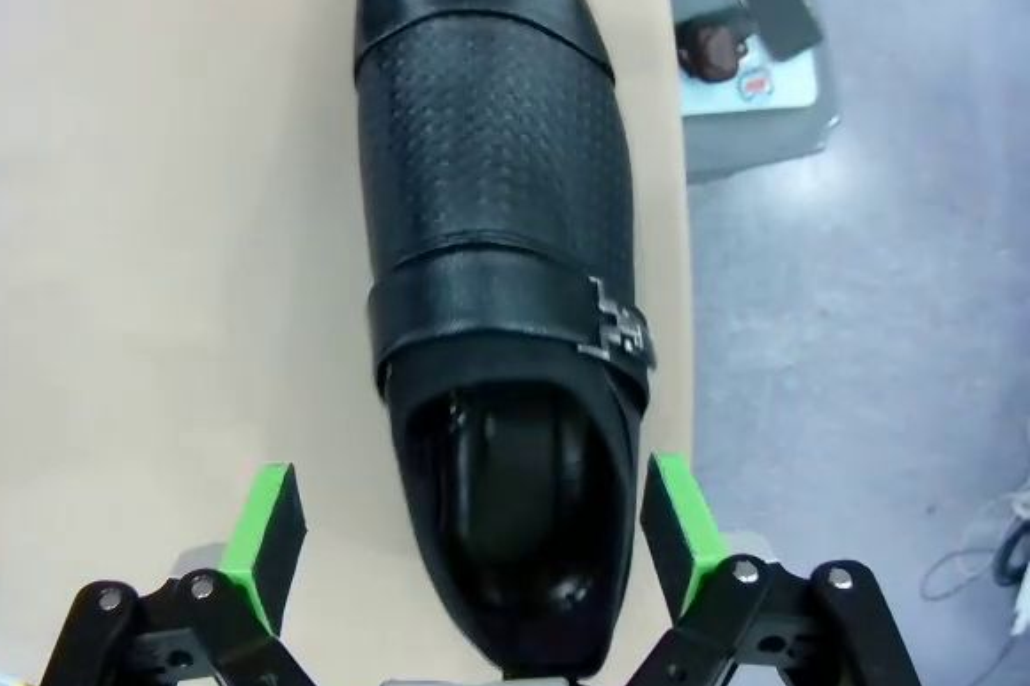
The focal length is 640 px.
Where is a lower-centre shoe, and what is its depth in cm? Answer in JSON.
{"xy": [511, 346], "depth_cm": 15.3}
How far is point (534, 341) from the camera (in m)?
0.155
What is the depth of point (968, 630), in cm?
131.5
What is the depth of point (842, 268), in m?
1.137
